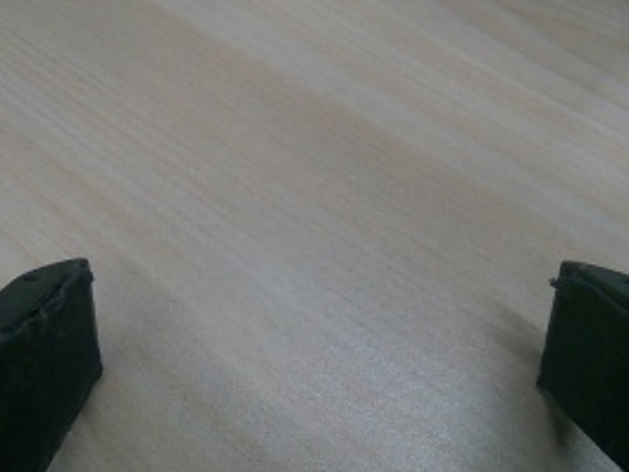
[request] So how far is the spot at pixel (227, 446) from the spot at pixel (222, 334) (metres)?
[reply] 0.022 m
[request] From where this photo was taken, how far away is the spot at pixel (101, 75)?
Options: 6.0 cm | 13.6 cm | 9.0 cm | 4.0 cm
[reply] 13.6 cm
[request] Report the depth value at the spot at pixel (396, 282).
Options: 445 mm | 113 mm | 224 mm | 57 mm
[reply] 113 mm
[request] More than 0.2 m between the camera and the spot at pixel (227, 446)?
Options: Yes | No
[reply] No
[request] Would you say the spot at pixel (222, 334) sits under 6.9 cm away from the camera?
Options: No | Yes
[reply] No
